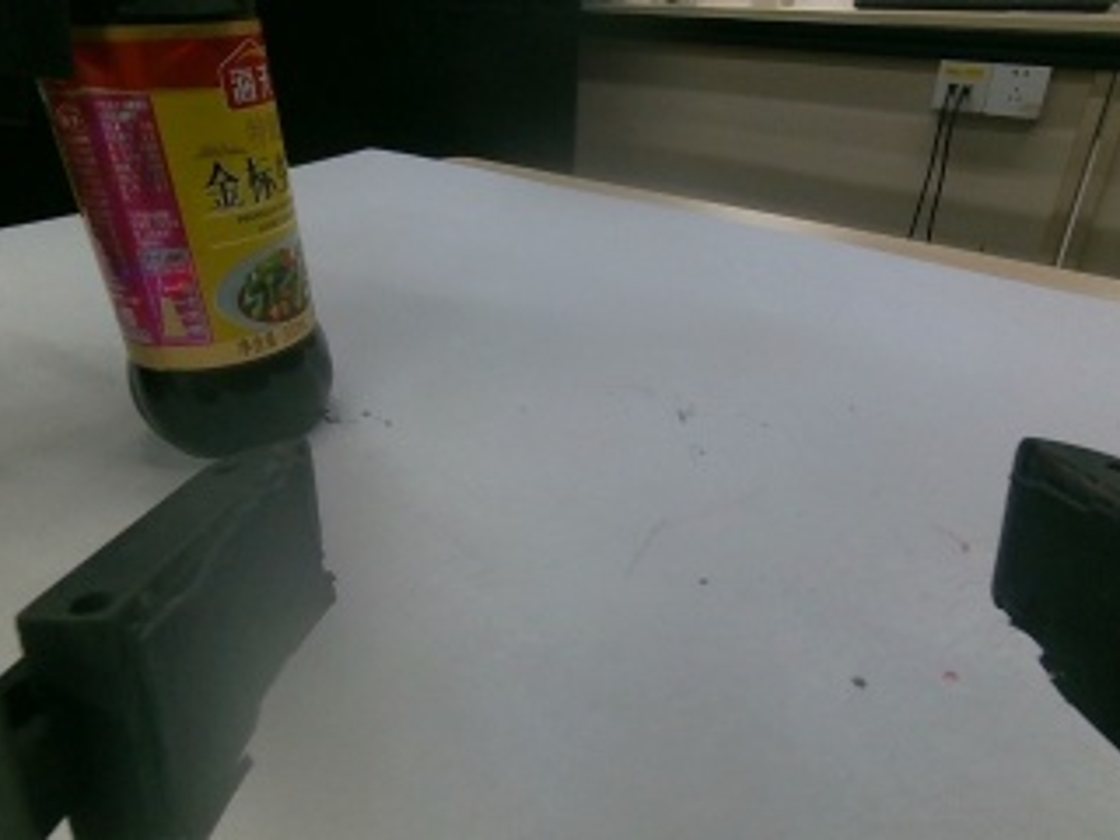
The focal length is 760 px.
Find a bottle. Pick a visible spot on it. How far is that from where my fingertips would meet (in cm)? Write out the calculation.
Where the fingertips would meet: pixel (649, 478), depth ~ 11.2 cm
Bottle: pixel (162, 113), depth ~ 20.2 cm
Ahead = object depth - fingertip depth = 20.2 - 11.2 = 9.0 cm
Right of the fingertips ~ -12.3 cm
Down from the fingertips ~ -9.1 cm
Straight-line distance = sqrt(ahead**2 + right**2 + down**2) = sqrt(9.0**2 + (-12.3)**2 + (-9.1)**2) = 17.8 cm
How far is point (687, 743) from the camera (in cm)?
16.3
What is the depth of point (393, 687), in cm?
17.6
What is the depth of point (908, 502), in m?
0.23
